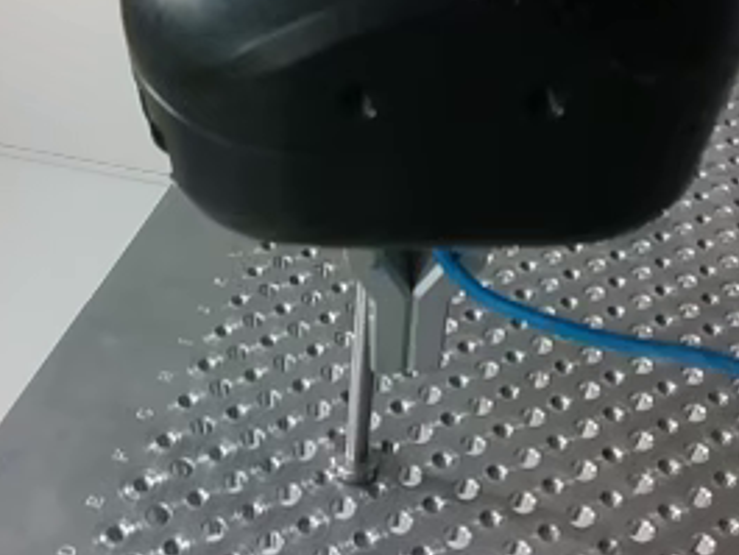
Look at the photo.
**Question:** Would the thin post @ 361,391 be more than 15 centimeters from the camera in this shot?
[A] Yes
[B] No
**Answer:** A

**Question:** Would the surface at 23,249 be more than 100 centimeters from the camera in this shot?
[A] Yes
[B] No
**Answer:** A

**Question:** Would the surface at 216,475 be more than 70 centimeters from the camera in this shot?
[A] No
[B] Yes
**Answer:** A

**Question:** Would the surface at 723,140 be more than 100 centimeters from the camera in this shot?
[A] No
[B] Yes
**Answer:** A

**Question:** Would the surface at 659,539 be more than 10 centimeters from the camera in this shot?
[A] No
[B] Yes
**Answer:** B

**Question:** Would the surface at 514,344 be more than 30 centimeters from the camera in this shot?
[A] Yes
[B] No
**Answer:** A

